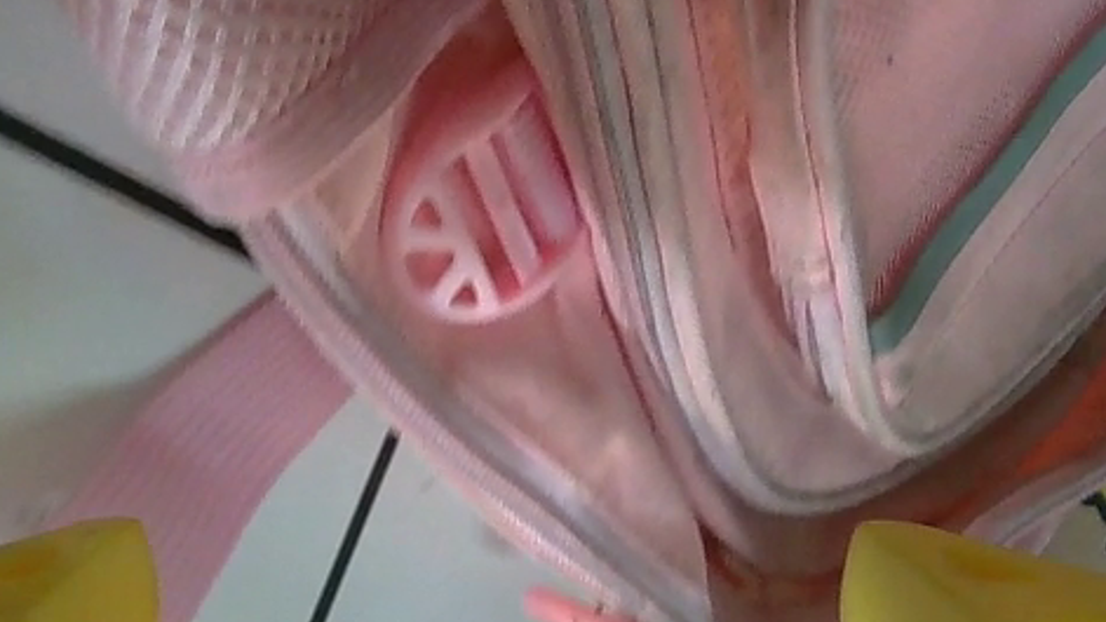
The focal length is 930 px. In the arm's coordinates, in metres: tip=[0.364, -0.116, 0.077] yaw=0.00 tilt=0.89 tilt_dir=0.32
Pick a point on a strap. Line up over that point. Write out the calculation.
Strap: at (207, 449)
Going straight down, the gripper lands at: (159, 405)
Error right in the image ~ 0.007 m
Error up in the image ~ -0.009 m
Image right, in the arm's axes = (cos(yaw), sin(yaw)) = (cos(0.00), sin(0.00)) = (1.000, 0.000)
Image up, in the arm's axes = (-sin(yaw), cos(yaw)) = (0.000, 1.000)
Move = error right * image right + error up * image up = 0.007 * (1.000, 0.000) + (-0.009) * (0.000, 1.000) = (0.007, -0.009) m
Target = tip + move = (0.364, -0.116) + (0.007, -0.009) = (0.371, -0.125) m
Distance to move = sqrt(0.007**2 + (-0.009)**2) = 0.011 m
Lined up before moving (within 0.02 m)? 0.011 < 0.02, so yes
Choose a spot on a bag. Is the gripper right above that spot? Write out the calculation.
Bag: at (698, 66)
Going straight down, the gripper lands at: (159, 405)
Error right in the image ~ 0.065 m
Error up in the image ~ 0.048 m
Image right, in the arm's axes = (cos(yaw), sin(yaw)) = (cos(0.00), sin(0.00)) = (1.000, 0.000)
Image up, in the arm's axes = (-sin(yaw), cos(yaw)) = (0.000, 1.000)
Move = error right * image right + error up * image up = 0.065 * (1.000, 0.000) + 0.048 * (0.000, 1.000) = (0.065, 0.048) m
Target = tip + move = (0.364, -0.116) + (0.065, 0.048) = (0.429, -0.068) m
Distance to move = sqrt(0.065**2 + 0.048**2) = 0.081 m
Lined up (within 0.02 m)? 0.081 >= 0.02, so no
